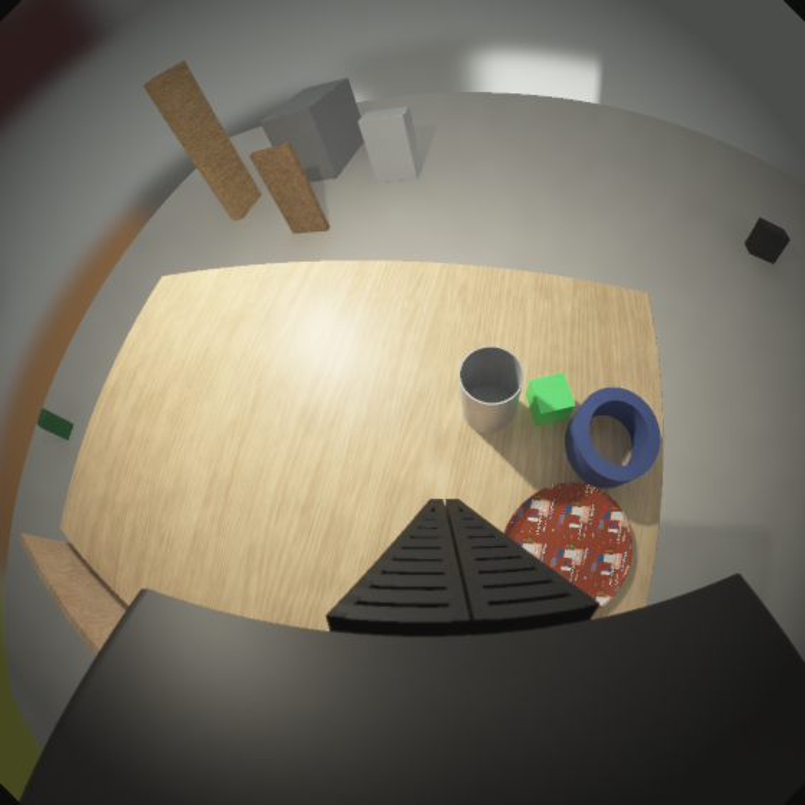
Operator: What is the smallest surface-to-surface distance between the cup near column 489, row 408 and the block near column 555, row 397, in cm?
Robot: approx. 1.7 cm
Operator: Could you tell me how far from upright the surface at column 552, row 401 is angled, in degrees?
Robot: approx. 89°
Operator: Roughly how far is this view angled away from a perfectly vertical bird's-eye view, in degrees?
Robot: approx. 26°
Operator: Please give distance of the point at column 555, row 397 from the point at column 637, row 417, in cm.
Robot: approx. 10.7 cm
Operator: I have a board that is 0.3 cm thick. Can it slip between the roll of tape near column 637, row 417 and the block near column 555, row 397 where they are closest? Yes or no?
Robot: yes
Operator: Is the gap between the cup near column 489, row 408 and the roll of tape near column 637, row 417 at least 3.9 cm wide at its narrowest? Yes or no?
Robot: yes
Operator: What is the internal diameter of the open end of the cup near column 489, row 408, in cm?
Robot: approx. 6.3 cm
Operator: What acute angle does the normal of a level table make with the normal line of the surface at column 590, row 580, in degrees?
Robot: approx. 0°
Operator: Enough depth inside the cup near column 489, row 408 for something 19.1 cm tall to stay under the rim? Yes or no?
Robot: no
